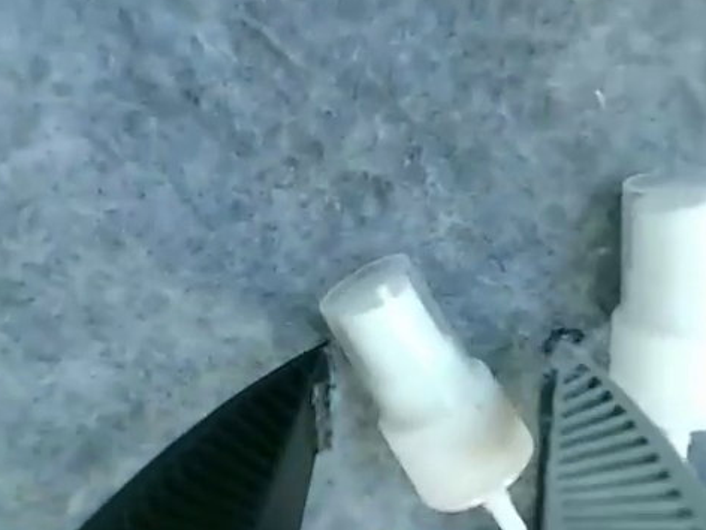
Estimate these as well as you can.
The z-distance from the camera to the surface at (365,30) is 4.4 in.
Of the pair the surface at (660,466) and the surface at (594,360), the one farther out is the surface at (594,360).
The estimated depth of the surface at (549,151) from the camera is 4.7 in.
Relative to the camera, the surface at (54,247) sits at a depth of 4.7 in.
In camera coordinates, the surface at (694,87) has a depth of 4.6 in.
